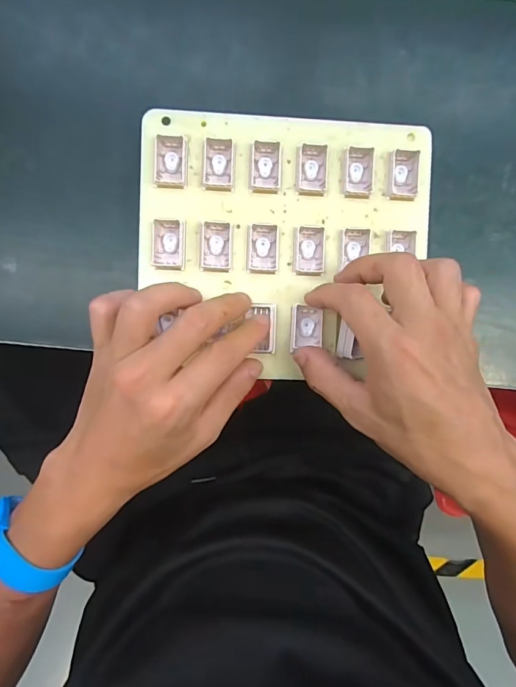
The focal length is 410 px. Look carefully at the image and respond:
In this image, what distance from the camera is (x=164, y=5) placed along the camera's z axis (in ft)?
0.98

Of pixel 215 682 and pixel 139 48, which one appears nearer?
pixel 215 682

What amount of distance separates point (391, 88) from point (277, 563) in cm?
36.5

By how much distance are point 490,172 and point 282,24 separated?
0.19m

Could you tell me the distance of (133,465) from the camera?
22.9 centimetres

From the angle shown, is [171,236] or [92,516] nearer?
[92,516]

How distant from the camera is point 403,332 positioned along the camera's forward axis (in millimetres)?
225

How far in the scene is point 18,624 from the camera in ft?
0.84

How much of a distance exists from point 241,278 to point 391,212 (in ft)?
0.37

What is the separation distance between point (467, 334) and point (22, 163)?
32.5 cm

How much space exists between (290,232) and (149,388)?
145mm

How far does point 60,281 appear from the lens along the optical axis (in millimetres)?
300

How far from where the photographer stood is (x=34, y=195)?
299 mm

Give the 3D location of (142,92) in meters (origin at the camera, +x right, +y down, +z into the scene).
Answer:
(-0.083, -0.179, 0.296)

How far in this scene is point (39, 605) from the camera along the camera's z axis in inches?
10.47

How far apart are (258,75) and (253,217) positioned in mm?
114

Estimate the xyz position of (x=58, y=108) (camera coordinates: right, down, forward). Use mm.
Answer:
(-144, -170, 299)

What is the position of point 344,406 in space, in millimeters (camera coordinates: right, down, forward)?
(53, 39, 253)

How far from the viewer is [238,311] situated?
0.25 meters

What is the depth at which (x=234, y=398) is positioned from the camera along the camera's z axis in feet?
0.84

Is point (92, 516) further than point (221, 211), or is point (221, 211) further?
point (221, 211)
